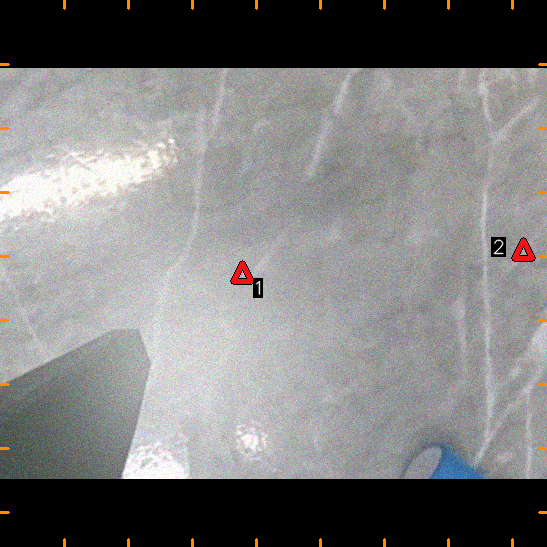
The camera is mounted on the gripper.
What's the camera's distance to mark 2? 326 mm.
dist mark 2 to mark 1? 125 mm.
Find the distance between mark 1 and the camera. 311 mm.
